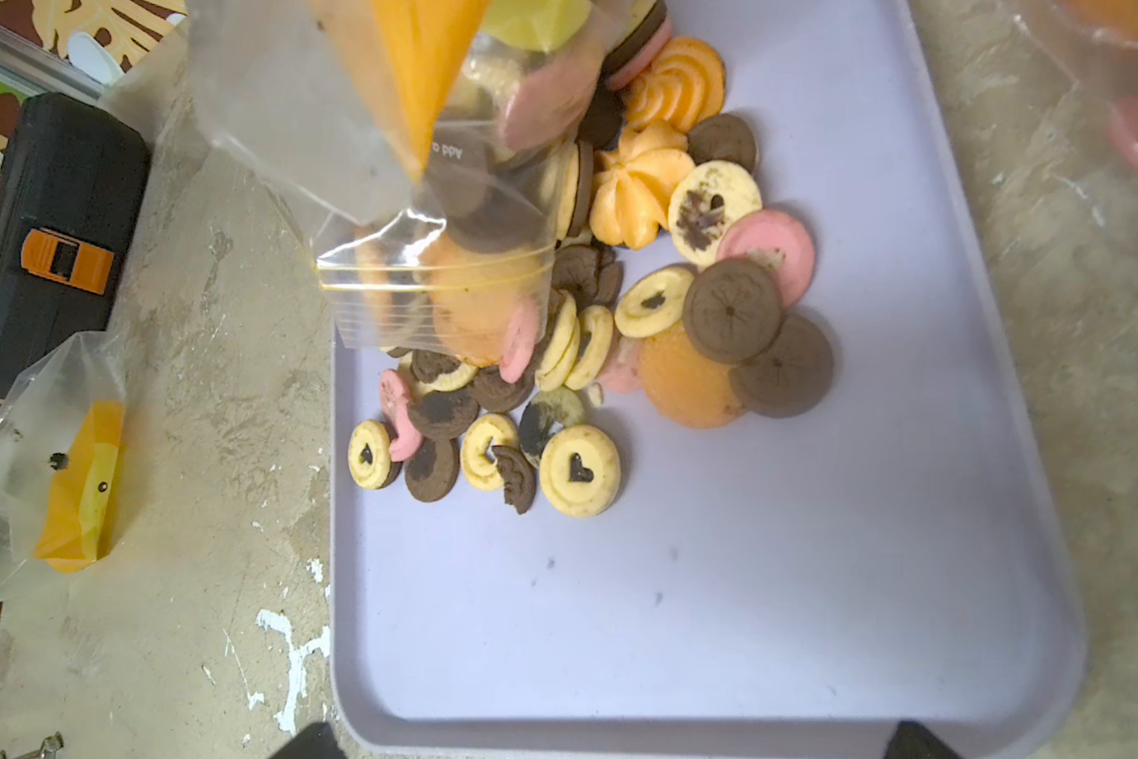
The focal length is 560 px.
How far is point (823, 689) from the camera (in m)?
0.156
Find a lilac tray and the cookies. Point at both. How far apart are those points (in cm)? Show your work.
Lilac tray: pixel (676, 614), depth ~ 18.2 cm
Cookies: pixel (678, 283), depth ~ 18.6 cm
Difference in the image plane ~ 10.2 cm
Depth difference = 18.6 - 18.2 = 0.4 cm
Straight-line distance = sqrt(difference in the image plane**2 + depth difference**2) = sqrt(10.2**2 + 0.4**2) = 10.2 cm
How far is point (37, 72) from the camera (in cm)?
60.8
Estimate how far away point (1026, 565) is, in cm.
13.6
